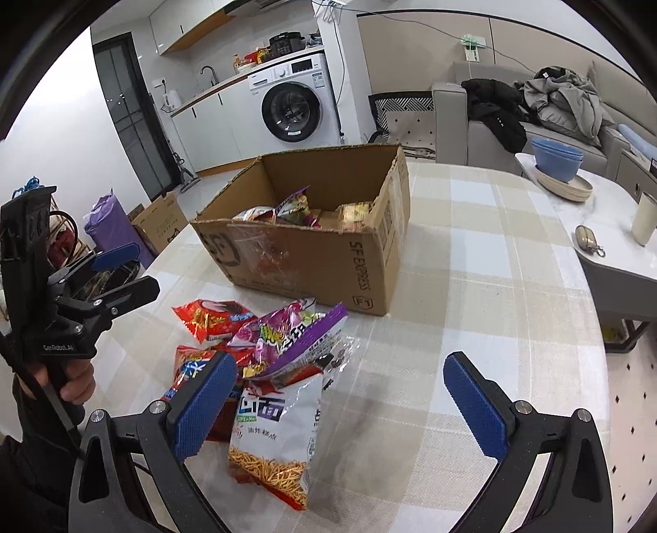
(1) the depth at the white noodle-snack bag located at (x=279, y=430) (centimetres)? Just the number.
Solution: 12.7
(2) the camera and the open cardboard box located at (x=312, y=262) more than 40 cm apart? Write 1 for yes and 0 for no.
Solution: 0
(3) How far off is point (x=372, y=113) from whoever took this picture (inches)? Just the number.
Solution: 67.8
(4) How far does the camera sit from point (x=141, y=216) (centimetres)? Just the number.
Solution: 112.9
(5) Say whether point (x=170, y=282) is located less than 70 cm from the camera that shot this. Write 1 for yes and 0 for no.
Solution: 1
